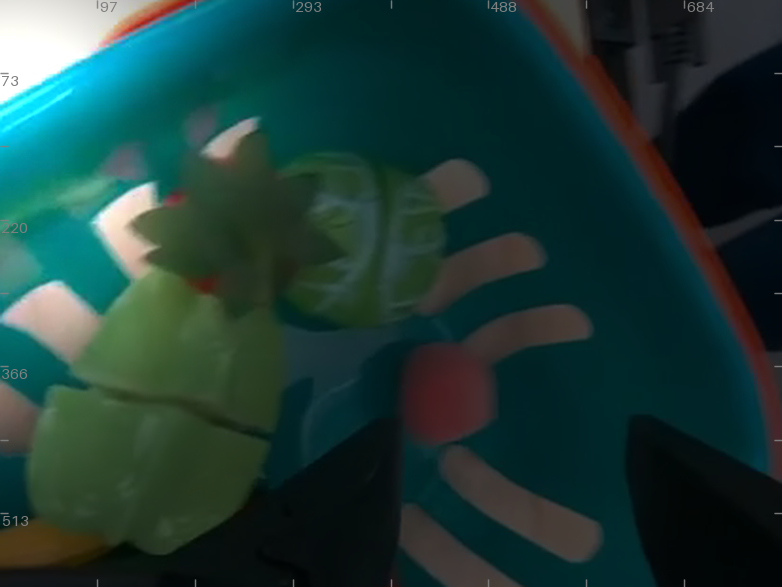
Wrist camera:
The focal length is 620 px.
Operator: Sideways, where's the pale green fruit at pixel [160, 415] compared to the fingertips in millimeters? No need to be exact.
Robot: left: 80
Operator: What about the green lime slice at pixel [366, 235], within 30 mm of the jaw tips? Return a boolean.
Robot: False
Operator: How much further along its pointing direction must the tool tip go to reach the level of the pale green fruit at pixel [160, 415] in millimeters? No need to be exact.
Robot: 27
